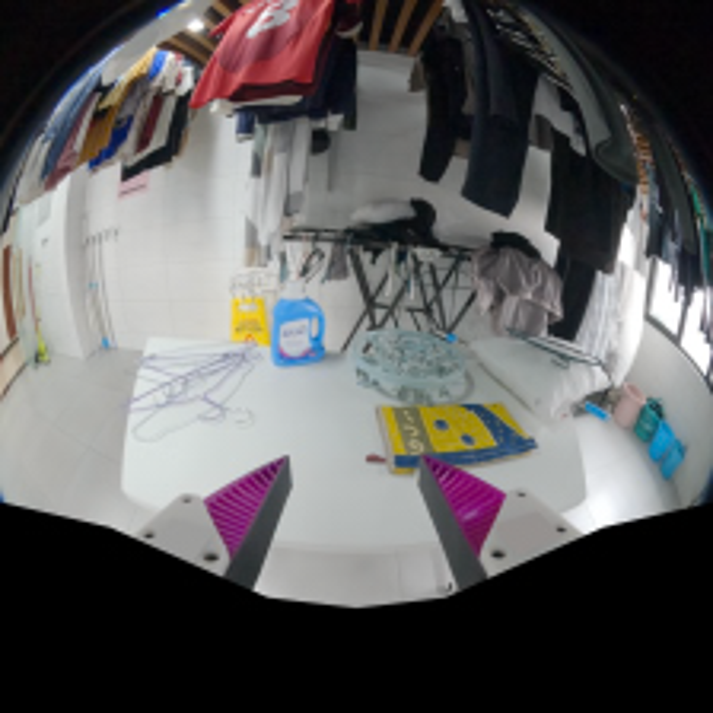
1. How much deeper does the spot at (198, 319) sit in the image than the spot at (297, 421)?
Approximately 132.8 centimeters.
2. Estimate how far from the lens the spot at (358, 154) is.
Approximately 138.5 centimeters.
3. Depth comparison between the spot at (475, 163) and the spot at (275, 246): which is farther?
The spot at (275, 246).
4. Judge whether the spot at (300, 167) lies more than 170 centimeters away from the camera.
No.
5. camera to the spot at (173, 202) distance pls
Approximately 140.5 centimeters.
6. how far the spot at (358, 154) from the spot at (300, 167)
Approximately 69.3 centimeters.
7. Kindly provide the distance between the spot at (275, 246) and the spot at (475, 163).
Approximately 87.4 centimeters.
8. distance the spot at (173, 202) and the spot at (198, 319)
Approximately 94.6 centimeters.
